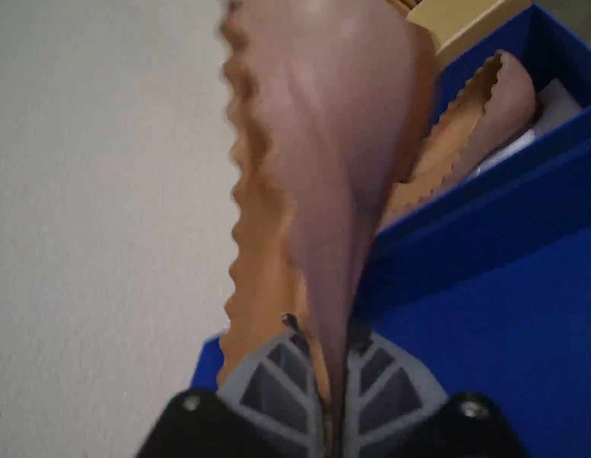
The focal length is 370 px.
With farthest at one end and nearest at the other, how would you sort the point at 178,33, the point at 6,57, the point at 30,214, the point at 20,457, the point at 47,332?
the point at 178,33 → the point at 6,57 → the point at 30,214 → the point at 47,332 → the point at 20,457

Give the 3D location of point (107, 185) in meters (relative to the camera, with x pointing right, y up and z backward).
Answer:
(-0.160, 0.037, -0.314)

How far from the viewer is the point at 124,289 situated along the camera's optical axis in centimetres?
28.8

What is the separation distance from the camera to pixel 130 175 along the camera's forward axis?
0.336 meters

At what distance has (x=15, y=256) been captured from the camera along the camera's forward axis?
240mm

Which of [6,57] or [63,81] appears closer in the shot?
[6,57]

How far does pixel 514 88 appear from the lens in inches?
11.70

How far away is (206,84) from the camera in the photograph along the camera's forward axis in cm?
47.0

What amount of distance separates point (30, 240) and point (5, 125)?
0.096 metres

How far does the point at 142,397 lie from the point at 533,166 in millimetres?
315

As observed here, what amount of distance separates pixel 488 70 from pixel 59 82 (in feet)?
1.286

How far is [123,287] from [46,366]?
0.262 feet

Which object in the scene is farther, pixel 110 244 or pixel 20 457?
pixel 110 244

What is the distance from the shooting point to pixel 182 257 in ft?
1.109

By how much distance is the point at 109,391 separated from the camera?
0.246 m

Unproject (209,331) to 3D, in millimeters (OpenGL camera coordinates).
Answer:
(-76, -89, -325)

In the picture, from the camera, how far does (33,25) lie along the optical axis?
0.315 metres

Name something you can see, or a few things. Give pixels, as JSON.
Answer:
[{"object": "shoe", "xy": [312, 107]}]
